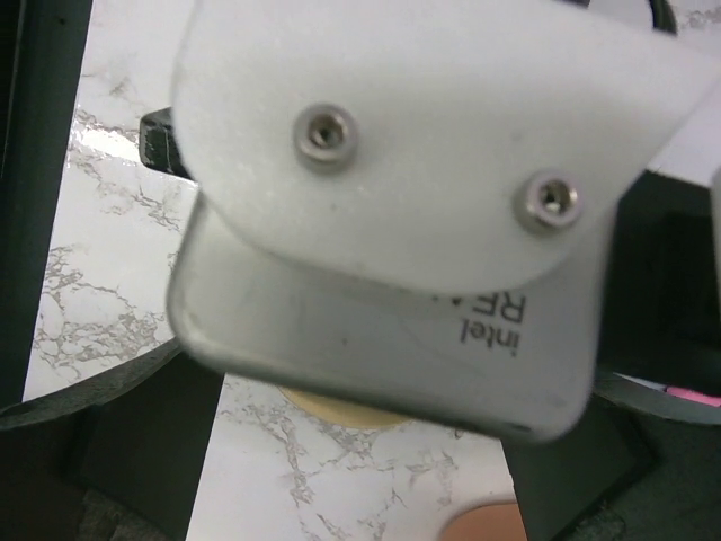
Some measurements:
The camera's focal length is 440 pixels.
Of the spot at x=195, y=424 and the spot at x=197, y=228, is the latter farther from the camera?
[A] No [B] Yes
[A] No

From where this photo was taken, how far away is the spot at x=589, y=411?
[A] 8.1cm [B] 3.3cm [C] 5.2cm [D] 12.6cm
[A] 8.1cm

At what distance from the camera does the spot at x=640, y=461 appear?
[A] 6.7cm [B] 12.6cm [C] 3.5cm
[A] 6.7cm

Work out which of the spot at x=660, y=458 and the spot at x=386, y=29 is closer to the camera.
[A] the spot at x=386, y=29 [B] the spot at x=660, y=458
[A] the spot at x=386, y=29

Along the viewing direction, how far away is the spot at x=240, y=177?
[A] 1.8cm [B] 3.5cm
[B] 3.5cm

